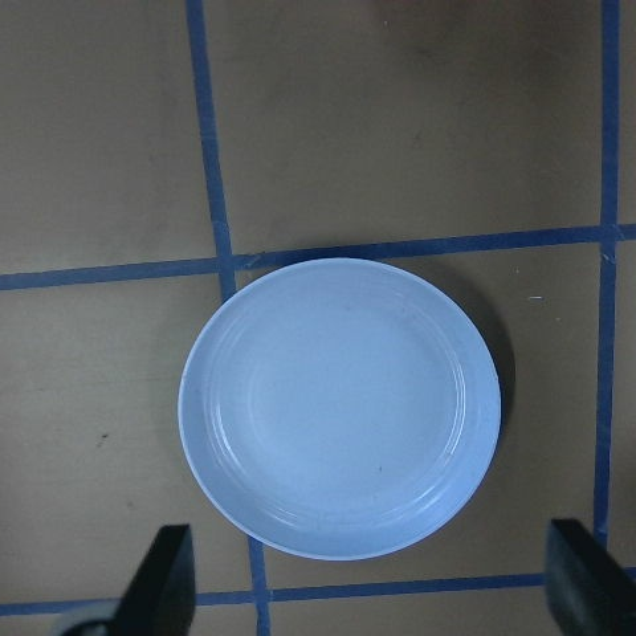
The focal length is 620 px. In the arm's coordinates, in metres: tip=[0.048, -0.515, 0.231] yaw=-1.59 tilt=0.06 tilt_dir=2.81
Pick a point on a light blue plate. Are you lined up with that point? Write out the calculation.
Light blue plate: pixel (339, 410)
Where the gripper would land: (348, 352)
Offset right in the picture ≈ -0.006 m
Offset up in the picture ≈ -0.040 m
Picture right, in the arm's axes = (cos(yaw), sin(yaw)) = (cos(-1.59), sin(-1.59)) = (-0.019, -1.000)
Picture up, in the arm's axes = (-sin(yaw), cos(yaw)) = (1.000, -0.019)
Move = offset right · picture right + offset up · picture up = -0.006 · (-0.019, -1.000) + (-0.040) · (1.000, -0.019) = (-0.040, 0.007) m
New position = tip + move = (0.048, -0.515) + (-0.040, 0.007) = (0.008, -0.508) m
Length of the move = √((-0.040)² + 0.007²) = 0.041 m
Lined up (within 0.02 m)? 0.041 ≥ 0.02, so no
